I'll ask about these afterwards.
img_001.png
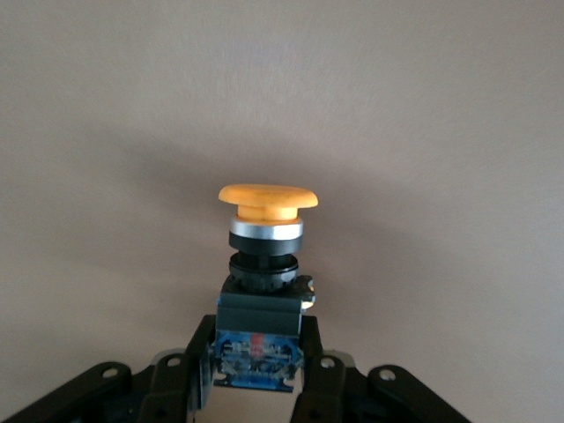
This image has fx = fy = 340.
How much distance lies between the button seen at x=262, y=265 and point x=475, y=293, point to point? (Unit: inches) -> ~6.2 inches
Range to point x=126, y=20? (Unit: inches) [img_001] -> The depth is 7.0 inches.
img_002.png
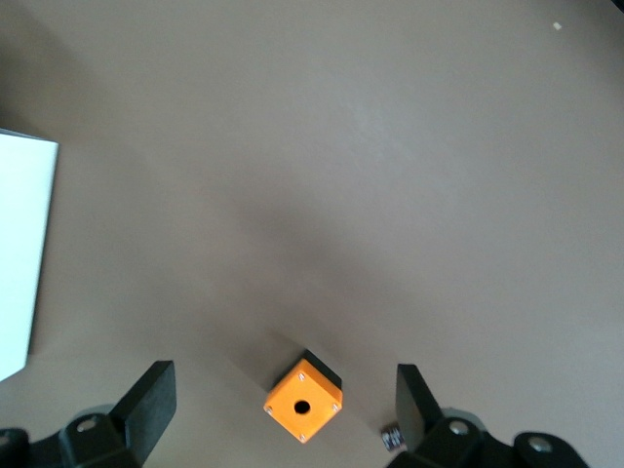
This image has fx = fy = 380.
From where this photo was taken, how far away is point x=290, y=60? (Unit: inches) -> Roughly 18.7 inches.
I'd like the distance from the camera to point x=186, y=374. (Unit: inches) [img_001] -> Its depth is about 4.4 inches.
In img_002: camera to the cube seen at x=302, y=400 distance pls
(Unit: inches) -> The camera is 19.5 inches from the cube seen at x=302, y=400.
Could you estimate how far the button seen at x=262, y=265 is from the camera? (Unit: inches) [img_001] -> I'd say 5.1 inches.
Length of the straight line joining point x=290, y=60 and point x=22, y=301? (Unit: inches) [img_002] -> The distance is about 19.8 inches.
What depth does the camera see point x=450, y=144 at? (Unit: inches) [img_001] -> 7.6 inches, roughly.
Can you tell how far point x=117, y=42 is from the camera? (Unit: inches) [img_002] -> Looks like 19.4 inches.
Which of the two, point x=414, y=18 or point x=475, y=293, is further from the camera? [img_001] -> Point x=475, y=293 is farther.
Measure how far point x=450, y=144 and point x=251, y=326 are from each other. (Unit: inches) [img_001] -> I'd say 5.9 inches.
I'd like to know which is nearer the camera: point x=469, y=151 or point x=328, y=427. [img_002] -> It looks like point x=469, y=151 is nearer.
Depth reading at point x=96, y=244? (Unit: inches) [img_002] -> Maybe 21.3 inches.
